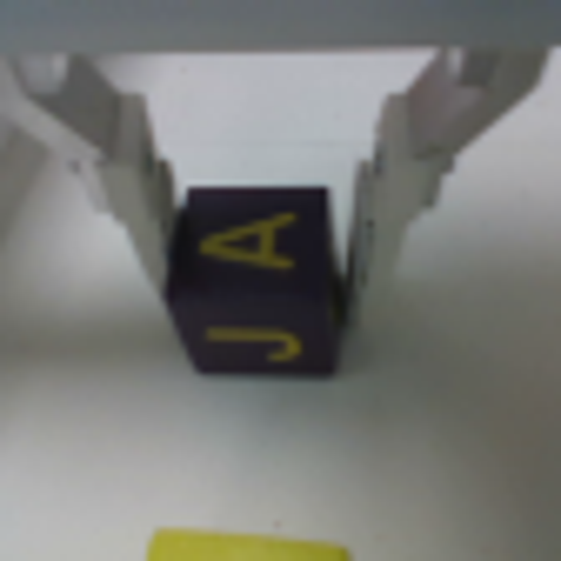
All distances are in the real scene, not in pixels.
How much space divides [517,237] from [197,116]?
0.381 feet

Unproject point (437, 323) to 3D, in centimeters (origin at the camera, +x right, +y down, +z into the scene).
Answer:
(3.8, 1.1, 17.9)

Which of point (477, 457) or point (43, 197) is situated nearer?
point (477, 457)

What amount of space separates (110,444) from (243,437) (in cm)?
3.2

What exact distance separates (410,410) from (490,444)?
0.062ft

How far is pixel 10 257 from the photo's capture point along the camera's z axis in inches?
8.37

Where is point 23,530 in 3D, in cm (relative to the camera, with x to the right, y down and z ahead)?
(-5.8, 5.5, 15.8)

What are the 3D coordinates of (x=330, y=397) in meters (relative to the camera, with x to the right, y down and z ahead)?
(0.010, 0.028, 0.169)

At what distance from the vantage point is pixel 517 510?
14.7 cm

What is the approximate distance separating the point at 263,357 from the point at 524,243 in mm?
77

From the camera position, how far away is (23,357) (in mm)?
188

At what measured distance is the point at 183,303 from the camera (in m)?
0.161

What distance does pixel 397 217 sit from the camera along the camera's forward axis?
0.153 metres

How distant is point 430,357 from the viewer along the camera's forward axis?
173 mm

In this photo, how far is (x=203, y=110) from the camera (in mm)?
246

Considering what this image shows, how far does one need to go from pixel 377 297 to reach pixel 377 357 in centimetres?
1.8

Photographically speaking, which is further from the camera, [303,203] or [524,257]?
[524,257]

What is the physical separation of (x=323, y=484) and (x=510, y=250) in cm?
8.2

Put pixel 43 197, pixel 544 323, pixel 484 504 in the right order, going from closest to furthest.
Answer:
pixel 484 504 < pixel 544 323 < pixel 43 197

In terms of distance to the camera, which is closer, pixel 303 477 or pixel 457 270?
pixel 303 477

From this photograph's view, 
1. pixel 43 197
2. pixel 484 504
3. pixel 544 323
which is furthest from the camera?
pixel 43 197

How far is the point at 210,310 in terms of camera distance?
6.40 inches

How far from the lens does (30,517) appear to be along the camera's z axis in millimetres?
160
